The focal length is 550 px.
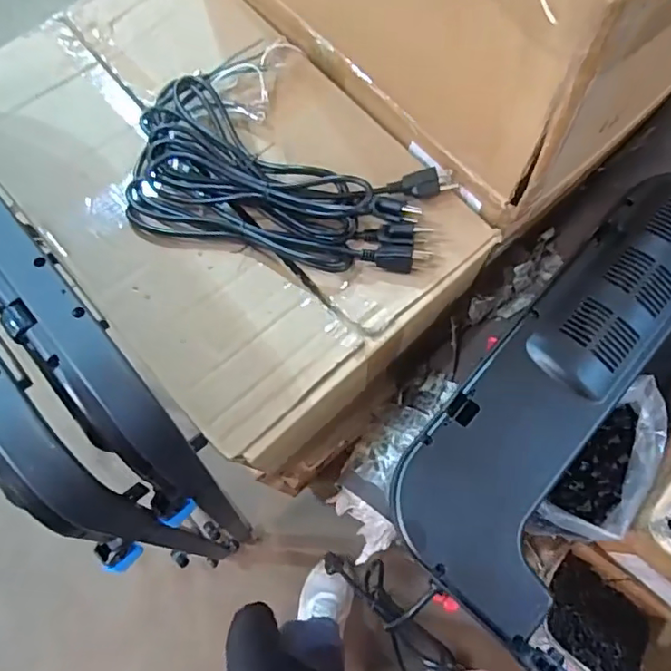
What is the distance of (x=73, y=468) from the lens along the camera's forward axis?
0.370 meters

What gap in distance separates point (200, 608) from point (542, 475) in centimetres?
99.9

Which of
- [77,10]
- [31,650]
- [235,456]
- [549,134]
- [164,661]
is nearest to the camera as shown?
[549,134]

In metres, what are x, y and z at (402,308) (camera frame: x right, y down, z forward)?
(0.063, -0.025, 0.524)

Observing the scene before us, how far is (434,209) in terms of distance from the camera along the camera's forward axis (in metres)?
0.551

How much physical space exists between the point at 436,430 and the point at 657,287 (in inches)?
9.99

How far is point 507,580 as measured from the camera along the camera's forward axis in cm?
45.9

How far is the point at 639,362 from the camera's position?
0.505m

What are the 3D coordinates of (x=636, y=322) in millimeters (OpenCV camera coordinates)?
(282, -12, 515)

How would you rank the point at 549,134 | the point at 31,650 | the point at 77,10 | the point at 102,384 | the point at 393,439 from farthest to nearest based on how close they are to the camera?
the point at 31,650
the point at 77,10
the point at 393,439
the point at 549,134
the point at 102,384

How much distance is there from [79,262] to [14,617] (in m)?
1.255

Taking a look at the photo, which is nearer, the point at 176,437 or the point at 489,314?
the point at 176,437

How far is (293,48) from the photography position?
24.24 inches

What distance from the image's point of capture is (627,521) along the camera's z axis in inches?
21.22

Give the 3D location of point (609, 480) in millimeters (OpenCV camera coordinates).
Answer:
(291, 154, 585)

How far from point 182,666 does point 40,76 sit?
114.8cm

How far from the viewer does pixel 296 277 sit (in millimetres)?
554

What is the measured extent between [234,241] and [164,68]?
0.791ft

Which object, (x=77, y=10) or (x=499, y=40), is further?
(x=77, y=10)

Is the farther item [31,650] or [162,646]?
[31,650]

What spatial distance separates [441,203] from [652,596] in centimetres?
50.2

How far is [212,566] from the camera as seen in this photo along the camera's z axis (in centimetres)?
125.0

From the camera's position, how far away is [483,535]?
1.533 feet
